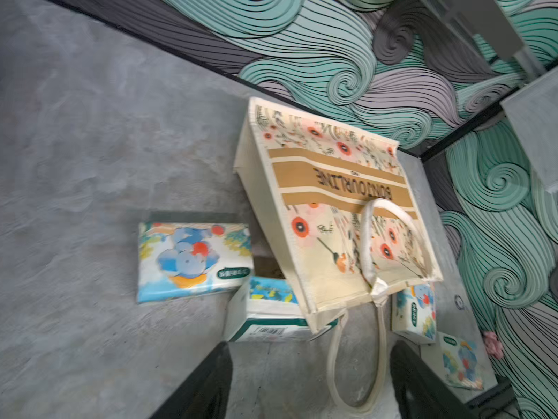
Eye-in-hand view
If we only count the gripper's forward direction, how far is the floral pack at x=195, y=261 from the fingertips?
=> 18.3 cm or so.
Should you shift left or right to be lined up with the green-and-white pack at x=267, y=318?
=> Confirmed: left.
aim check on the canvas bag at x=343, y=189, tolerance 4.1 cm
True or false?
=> False
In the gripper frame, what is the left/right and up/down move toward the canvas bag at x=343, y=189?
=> Move 5.3 cm to the right and 5.4 cm down.
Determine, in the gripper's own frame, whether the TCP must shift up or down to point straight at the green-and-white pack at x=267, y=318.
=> Move down.
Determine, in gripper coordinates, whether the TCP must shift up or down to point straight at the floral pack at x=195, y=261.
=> It's down.
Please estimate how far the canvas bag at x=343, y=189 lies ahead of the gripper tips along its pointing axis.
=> Close to 30.3 cm.
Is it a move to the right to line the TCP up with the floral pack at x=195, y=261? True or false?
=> False
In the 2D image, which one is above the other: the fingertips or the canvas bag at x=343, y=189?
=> The canvas bag at x=343, y=189 appears above the fingertips in the 2D image.
